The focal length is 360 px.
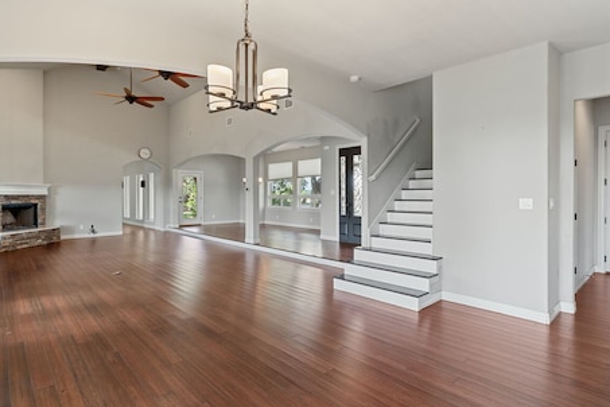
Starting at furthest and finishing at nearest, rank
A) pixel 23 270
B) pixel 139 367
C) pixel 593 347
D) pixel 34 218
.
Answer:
pixel 34 218
pixel 23 270
pixel 593 347
pixel 139 367

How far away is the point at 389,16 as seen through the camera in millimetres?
3299

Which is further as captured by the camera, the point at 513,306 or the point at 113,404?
the point at 513,306

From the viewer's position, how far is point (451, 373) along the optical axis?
2779 mm

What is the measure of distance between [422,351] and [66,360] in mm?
2915

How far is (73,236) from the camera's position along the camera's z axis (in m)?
9.45

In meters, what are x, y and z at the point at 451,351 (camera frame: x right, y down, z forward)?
(1.23, 1.25, 3.18)

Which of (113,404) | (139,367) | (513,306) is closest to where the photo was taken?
(113,404)

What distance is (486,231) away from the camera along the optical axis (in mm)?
4298

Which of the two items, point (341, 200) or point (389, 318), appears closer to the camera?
point (389, 318)

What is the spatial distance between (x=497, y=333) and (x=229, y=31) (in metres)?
3.96

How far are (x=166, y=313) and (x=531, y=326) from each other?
3.79m

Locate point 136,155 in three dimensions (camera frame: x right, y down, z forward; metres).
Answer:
(-5.27, -1.50, 10.70)

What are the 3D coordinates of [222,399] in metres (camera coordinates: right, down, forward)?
(-0.55, 1.27, 2.34)

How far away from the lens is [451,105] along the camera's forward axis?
456 cm

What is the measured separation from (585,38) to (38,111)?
1065cm

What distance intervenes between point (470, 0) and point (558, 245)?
9.35ft

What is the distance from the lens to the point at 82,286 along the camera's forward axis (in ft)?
15.8

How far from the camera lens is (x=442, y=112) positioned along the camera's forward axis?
466 cm

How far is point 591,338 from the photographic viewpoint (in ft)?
11.5

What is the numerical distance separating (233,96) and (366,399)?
2.48 meters

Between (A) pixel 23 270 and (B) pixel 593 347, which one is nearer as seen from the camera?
(B) pixel 593 347

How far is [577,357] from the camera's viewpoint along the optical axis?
10.2 ft
